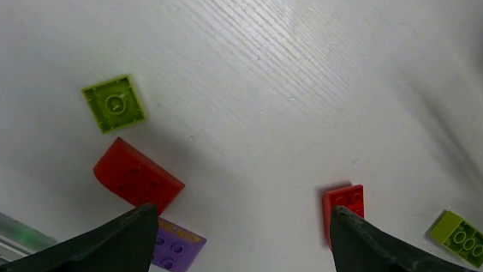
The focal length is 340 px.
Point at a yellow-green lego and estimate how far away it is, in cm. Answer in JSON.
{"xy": [453, 232], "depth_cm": 32.1}
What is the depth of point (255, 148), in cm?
27.6
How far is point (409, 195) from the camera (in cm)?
32.2
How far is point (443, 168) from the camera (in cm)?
32.0
